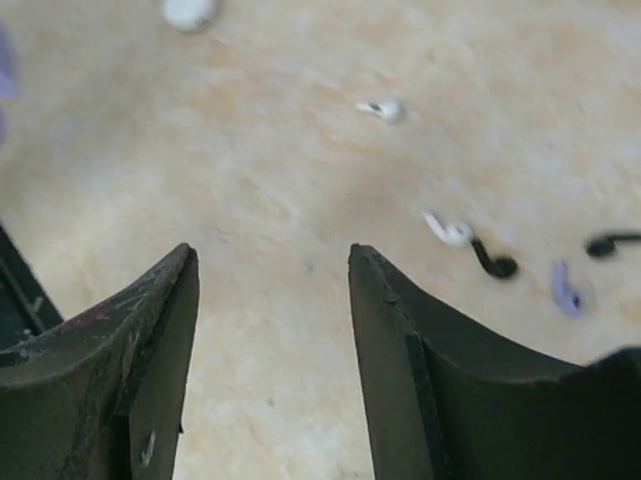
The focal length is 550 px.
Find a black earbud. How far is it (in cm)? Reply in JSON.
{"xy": [487, 261], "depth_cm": 33.1}
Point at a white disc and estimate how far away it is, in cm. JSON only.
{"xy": [189, 4], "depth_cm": 46.9}
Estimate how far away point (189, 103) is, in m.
0.458
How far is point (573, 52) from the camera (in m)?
0.360
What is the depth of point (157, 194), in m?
0.438
